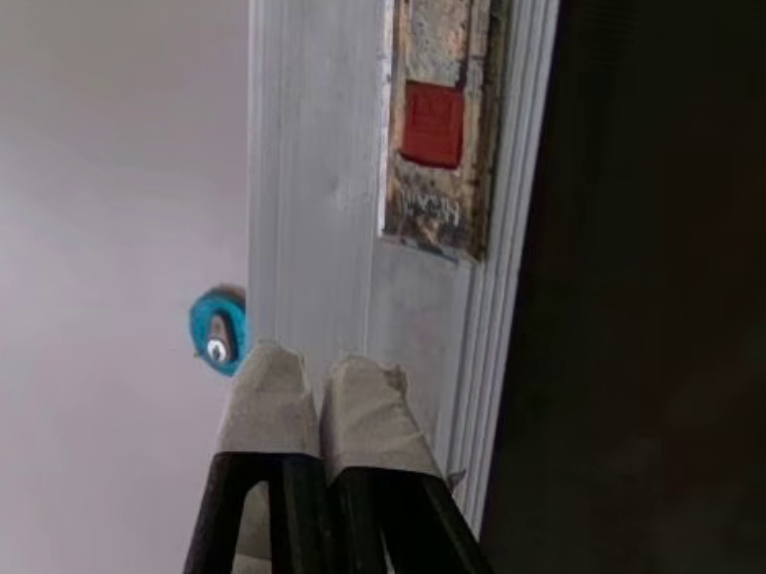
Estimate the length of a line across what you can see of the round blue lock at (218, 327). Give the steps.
Real size ≈ 4.5 cm
Edges: (214, 289), (223, 373)
Apparent size = √((223 - 214)² + (373 - 289)²) = 84 px
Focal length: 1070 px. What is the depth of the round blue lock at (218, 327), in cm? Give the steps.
Depth = focal length · real size / apparent size = 1070 · 4.5 / 84 = 57.3 cm
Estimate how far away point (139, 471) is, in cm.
69.8
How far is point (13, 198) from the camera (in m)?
0.655
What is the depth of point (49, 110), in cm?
60.1
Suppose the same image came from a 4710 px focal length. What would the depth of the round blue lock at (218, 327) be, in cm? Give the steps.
Depth = focal length · real size / apparent size = 4710 · 4.5 / 84 = 252.3 cm
